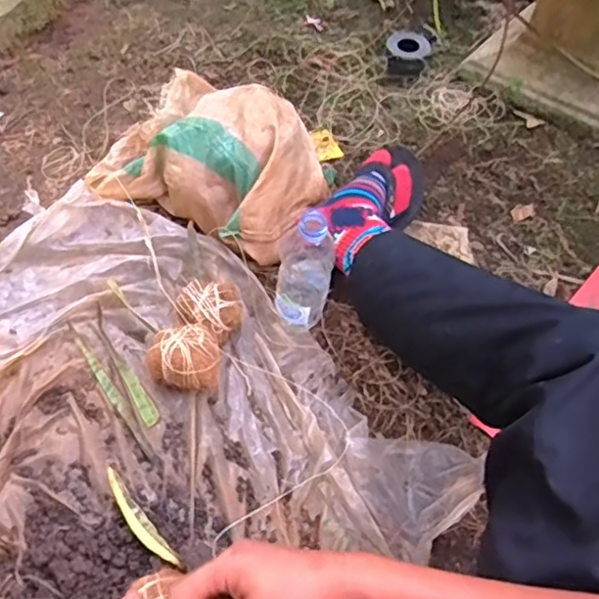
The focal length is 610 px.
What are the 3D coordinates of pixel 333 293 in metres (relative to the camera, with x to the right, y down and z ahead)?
(0.049, -0.009, 0.889)

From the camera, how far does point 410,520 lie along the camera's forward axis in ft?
2.385

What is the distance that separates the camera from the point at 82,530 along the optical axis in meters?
0.689

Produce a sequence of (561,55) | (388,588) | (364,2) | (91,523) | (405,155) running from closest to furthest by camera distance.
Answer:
(388,588), (91,523), (405,155), (561,55), (364,2)

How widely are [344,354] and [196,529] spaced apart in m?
0.305

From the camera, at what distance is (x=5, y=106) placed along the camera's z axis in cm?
113.6

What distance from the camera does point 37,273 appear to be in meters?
0.895

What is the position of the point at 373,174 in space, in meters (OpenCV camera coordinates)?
(0.112, -0.189, 0.935)

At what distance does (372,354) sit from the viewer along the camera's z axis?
862 mm

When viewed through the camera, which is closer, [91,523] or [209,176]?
[91,523]

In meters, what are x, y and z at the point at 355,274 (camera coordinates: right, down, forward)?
(0.073, -0.032, 0.802)

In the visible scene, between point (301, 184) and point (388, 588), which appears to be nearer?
point (388, 588)

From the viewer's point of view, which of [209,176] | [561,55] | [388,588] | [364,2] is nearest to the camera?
[388,588]

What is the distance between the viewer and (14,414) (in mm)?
768

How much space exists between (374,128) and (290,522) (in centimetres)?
73.9

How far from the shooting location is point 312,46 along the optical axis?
4.243 ft

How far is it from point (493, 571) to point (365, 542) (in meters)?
0.223

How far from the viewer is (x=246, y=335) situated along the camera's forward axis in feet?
2.810

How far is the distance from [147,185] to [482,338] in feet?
1.891

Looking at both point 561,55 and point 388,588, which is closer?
point 388,588

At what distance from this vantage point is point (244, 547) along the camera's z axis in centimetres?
46.2

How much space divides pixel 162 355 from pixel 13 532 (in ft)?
0.866

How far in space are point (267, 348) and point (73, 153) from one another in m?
0.520
